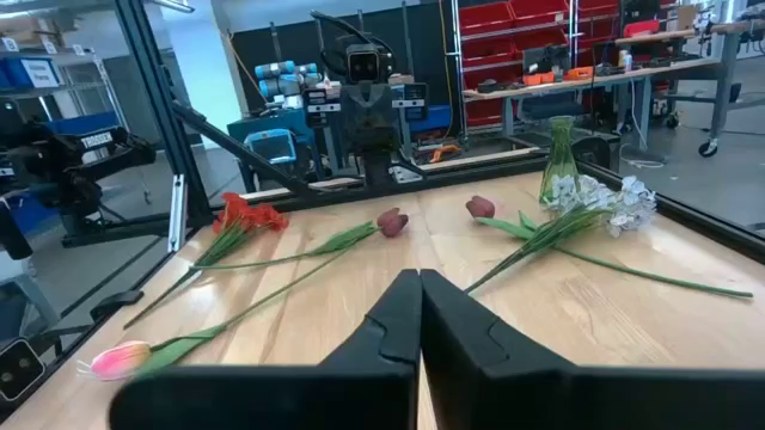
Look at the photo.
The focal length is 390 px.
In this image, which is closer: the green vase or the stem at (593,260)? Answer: the stem
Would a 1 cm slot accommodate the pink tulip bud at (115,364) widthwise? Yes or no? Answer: no
